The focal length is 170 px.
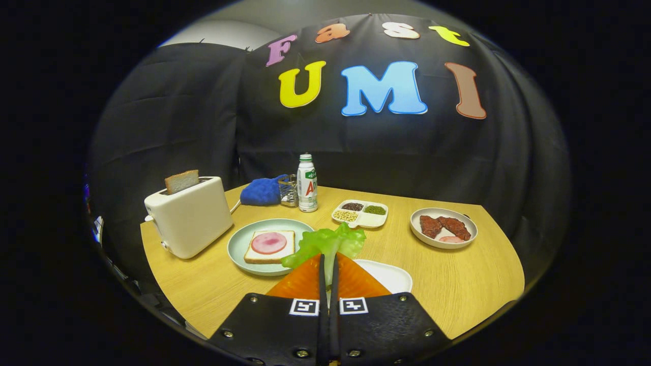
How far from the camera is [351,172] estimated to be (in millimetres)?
722

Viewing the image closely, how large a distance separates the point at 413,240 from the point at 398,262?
9.7cm

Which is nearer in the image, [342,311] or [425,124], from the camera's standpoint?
[342,311]

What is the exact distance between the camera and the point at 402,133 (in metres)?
0.567

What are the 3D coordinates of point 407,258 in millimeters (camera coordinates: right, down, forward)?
(167, 172, 306)

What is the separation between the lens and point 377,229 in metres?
0.438

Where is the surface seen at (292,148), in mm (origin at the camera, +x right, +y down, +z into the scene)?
(-201, -245, 831)

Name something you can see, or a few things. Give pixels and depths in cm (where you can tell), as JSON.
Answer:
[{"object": "leafy greens", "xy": [328, 243]}, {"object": "white tray", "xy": [391, 274], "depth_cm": 25.5}, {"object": "blue cloth", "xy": [262, 191], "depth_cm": 58.6}, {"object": "white toaster", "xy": [190, 216], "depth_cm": 26.7}, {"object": "big round wooden table", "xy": [457, 284]}, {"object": "round plate", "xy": [444, 227], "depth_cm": 37.1}]

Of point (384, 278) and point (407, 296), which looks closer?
point (407, 296)

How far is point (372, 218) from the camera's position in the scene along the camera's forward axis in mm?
471

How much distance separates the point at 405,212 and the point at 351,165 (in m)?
0.323

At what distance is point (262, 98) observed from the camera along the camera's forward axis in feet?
2.734

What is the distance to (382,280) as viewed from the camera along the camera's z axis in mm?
245

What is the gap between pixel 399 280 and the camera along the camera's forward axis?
0.234 m

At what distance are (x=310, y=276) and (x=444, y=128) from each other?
0.673 m

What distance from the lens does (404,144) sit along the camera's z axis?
57.7cm

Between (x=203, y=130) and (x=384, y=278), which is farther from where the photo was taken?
(x=203, y=130)

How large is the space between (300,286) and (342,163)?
67.6cm
